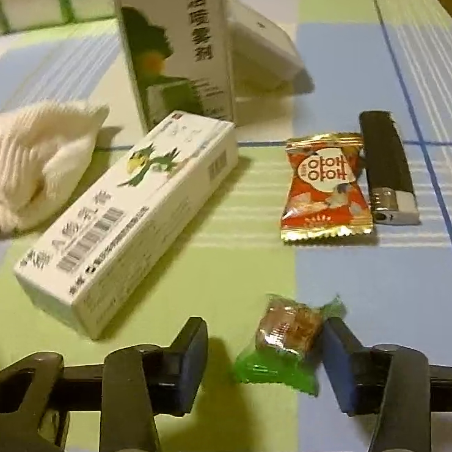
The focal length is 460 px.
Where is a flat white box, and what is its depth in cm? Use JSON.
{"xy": [137, 217], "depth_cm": 18.9}
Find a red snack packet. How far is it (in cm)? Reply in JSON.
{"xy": [322, 187], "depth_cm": 21.4}
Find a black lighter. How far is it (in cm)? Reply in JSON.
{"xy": [383, 169], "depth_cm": 22.8}
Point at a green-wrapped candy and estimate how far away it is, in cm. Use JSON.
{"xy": [286, 336], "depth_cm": 15.5}
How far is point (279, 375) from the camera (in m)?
0.158
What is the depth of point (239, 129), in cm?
26.9
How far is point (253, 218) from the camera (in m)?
0.221
